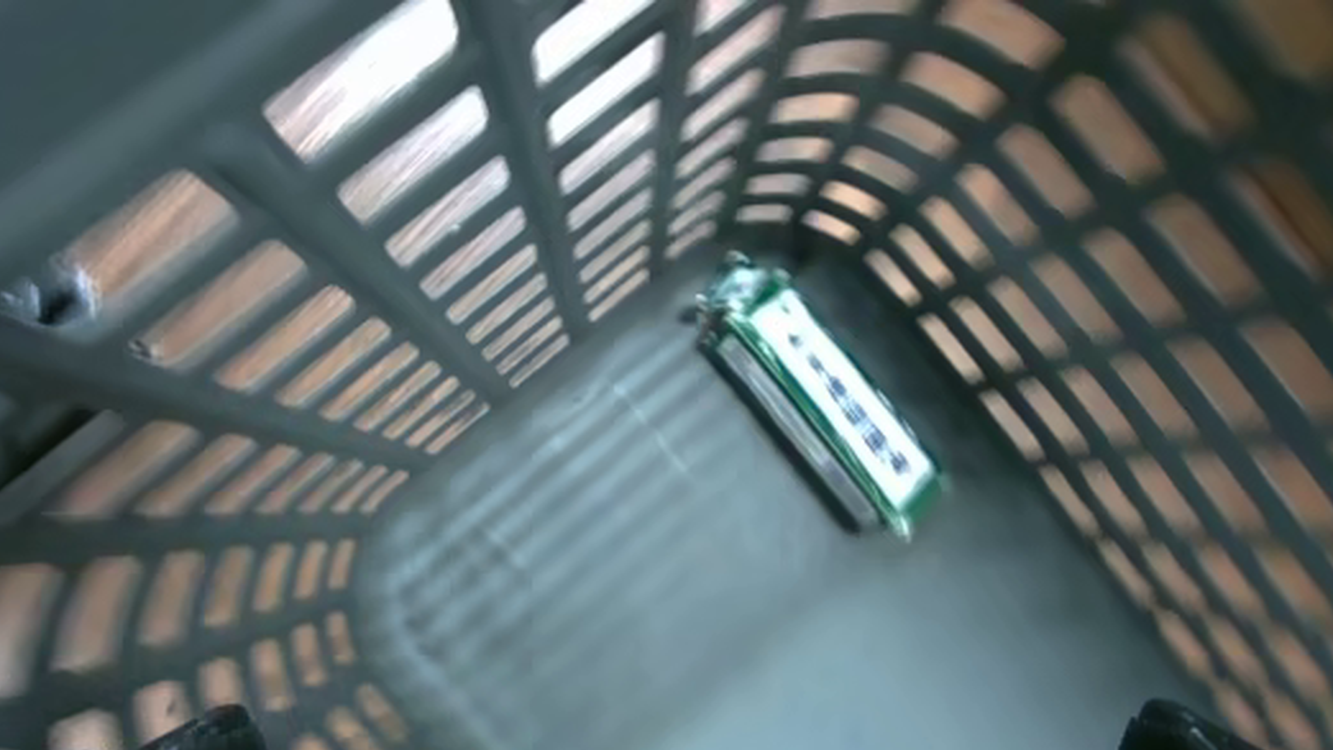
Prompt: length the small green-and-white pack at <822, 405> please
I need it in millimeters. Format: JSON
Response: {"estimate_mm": 110}

